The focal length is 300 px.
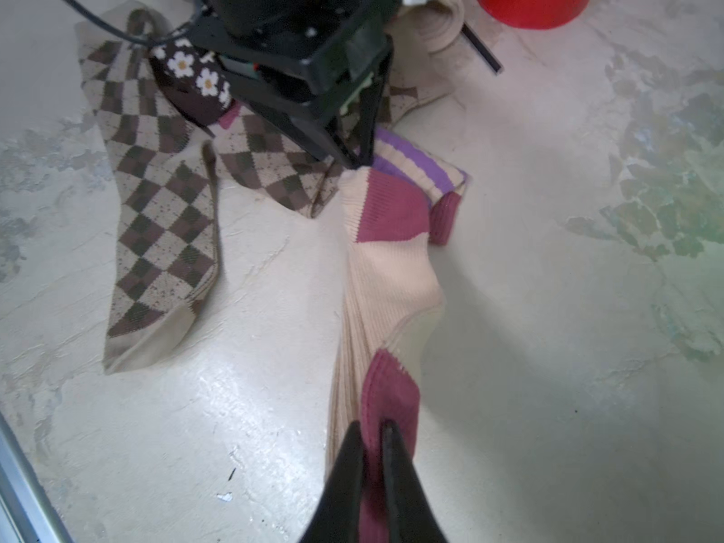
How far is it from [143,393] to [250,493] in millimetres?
97

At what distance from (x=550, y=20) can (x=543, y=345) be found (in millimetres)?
258

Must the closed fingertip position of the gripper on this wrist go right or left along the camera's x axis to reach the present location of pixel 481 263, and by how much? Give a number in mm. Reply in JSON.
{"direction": "right", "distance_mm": 83}

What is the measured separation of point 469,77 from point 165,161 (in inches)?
10.09

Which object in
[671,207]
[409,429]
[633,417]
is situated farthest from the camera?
[671,207]

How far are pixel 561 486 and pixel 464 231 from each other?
0.161m

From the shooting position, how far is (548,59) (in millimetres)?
255

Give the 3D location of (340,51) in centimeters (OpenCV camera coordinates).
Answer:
(-0.9, -9.2, 13.7)

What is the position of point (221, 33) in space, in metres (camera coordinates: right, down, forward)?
(-0.066, -0.105, 0.146)

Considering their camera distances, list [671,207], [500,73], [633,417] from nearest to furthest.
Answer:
[633,417] → [671,207] → [500,73]

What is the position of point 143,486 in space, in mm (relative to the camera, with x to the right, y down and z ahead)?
(-139, 127, 199)

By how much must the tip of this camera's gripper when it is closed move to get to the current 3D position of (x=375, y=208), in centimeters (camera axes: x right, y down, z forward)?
(0.4, -8.5, 8.5)

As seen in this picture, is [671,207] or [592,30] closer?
[671,207]

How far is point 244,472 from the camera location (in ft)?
0.645

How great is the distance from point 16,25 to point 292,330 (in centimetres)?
40.2

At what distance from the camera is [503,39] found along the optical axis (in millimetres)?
263

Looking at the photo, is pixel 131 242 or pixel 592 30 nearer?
pixel 131 242

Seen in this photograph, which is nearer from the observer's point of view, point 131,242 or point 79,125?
point 131,242

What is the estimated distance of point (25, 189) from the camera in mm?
260

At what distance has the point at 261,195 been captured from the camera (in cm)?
24.3

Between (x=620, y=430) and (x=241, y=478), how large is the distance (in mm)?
240

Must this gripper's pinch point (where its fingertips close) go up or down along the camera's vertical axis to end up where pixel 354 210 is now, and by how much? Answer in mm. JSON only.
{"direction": "up", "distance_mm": 84}

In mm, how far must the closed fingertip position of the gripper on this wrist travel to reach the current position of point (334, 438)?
86

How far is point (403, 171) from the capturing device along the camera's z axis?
0.218 meters

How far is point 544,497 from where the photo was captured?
0.593 ft

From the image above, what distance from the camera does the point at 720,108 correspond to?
0.768ft

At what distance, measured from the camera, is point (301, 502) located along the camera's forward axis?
7.48 inches
